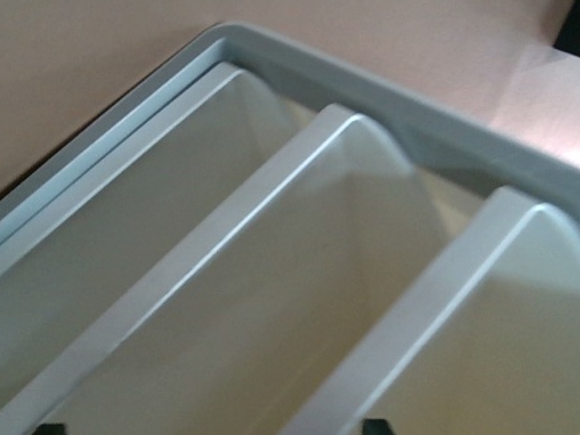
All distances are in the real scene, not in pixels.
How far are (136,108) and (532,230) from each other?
0.15m

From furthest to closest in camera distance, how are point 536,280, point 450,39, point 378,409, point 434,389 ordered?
1. point 450,39
2. point 434,389
3. point 536,280
4. point 378,409

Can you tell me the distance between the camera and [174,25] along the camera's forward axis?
218 millimetres

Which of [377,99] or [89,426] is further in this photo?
[377,99]

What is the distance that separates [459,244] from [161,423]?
0.13 meters

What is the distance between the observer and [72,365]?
0.466 ft

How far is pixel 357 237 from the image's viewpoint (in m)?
0.22

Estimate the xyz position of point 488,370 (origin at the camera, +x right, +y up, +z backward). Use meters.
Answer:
(0.089, -0.069, -0.237)

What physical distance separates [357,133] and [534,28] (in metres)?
0.41

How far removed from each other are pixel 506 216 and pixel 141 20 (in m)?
0.15

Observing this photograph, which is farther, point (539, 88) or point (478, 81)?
point (539, 88)

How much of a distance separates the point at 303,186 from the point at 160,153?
0.212 ft

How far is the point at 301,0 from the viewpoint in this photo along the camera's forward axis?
0.27 metres

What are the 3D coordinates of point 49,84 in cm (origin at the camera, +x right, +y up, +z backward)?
(-9.1, 5.1, -19.0)

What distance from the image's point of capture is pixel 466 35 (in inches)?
16.47

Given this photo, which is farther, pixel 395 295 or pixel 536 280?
pixel 395 295

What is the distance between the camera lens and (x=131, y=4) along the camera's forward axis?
198 mm

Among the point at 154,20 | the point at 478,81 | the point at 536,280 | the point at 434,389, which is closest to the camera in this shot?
the point at 536,280

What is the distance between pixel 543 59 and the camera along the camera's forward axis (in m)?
0.58

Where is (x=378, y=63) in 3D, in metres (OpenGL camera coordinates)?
(0.058, 0.101, -0.349)

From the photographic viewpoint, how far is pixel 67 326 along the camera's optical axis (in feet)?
0.65

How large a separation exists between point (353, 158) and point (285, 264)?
4.7 centimetres

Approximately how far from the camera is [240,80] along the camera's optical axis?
0.22 metres
